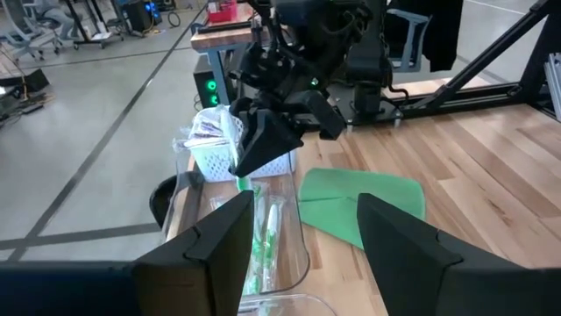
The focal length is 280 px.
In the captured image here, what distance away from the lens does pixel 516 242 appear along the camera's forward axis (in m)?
0.375

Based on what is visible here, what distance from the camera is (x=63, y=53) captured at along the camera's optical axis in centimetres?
481.9

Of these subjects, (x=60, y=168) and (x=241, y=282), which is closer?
(x=241, y=282)

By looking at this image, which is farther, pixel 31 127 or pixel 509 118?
pixel 31 127

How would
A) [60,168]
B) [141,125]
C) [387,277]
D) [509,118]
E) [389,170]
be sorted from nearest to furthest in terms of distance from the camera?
[387,277], [389,170], [509,118], [60,168], [141,125]

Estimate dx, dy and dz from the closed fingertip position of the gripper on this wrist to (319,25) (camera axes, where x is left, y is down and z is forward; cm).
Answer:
(-2.9, -16.0, 18.7)

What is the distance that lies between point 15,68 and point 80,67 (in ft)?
2.486

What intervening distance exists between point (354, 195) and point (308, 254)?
0.125 meters

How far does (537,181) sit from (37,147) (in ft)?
10.742

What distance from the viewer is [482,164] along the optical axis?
0.499m

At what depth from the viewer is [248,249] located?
0.304ft

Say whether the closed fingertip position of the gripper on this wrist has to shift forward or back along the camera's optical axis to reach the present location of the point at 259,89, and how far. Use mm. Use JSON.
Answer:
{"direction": "forward", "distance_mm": 208}

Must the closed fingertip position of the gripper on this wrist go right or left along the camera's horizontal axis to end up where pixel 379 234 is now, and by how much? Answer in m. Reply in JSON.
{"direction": "right", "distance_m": 0.020}

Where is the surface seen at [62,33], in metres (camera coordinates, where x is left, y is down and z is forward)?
(3.563, -2.049, 4.553)

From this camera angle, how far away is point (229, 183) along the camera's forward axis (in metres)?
0.521

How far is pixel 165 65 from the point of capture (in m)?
3.864

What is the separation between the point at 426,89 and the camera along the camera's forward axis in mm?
701

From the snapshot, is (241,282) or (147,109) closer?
(241,282)

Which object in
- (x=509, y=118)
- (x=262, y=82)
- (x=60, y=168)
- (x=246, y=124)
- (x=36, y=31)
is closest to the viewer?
(x=262, y=82)

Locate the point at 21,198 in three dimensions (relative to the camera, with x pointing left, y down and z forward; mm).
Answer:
(1786, 265, 1922)

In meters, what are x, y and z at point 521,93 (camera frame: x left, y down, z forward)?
(-0.533, -0.149, 0.625)

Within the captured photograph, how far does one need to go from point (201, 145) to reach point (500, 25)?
300.0 centimetres

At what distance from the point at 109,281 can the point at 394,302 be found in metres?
0.074

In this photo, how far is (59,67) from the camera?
166.87 inches

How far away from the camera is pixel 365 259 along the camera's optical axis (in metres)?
0.379

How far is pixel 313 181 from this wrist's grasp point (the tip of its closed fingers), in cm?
39.2

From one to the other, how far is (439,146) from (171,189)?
1.664 feet
